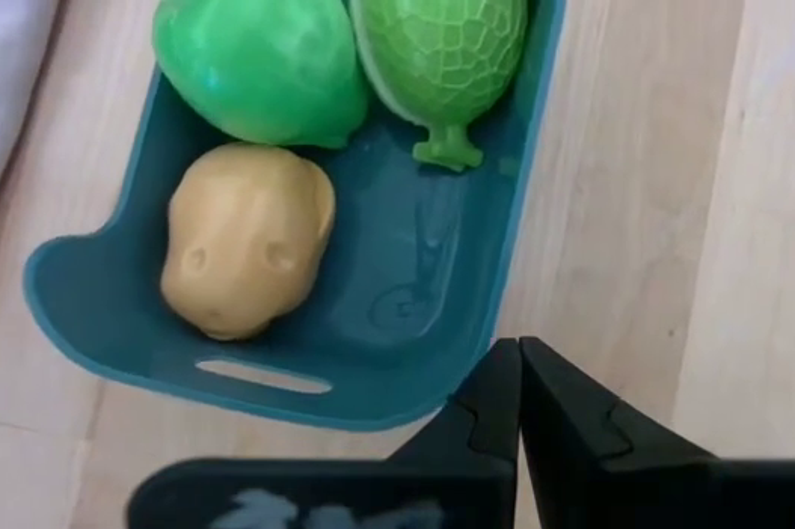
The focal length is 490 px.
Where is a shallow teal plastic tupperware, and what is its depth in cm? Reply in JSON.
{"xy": [386, 336], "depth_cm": 15.8}
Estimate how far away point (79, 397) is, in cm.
15.4
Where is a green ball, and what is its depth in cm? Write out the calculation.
Location: (257, 55)
Edges: (165, 74), (361, 74)
Apparent size = 361 − 165 = 196 px
Actual size ≈ 4.7 cm
Distance from the camera = focal length × actual size ÷ apparent size = 490 × 4.7 ÷ 196 = 11.8 cm
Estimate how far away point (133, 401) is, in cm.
15.4
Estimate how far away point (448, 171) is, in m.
0.160
